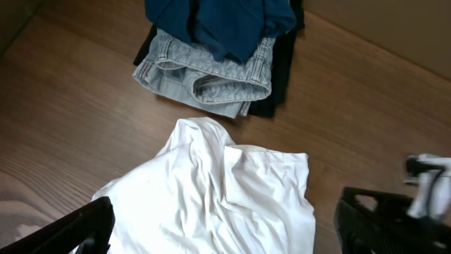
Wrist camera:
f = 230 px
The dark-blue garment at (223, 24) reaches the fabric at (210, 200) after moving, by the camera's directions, 0.020 meters to the left, 0.270 meters down and 0.014 meters forward.
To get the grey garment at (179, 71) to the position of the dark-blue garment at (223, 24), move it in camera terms 0.074 meters to the right, 0.062 meters up and 0.040 meters back.
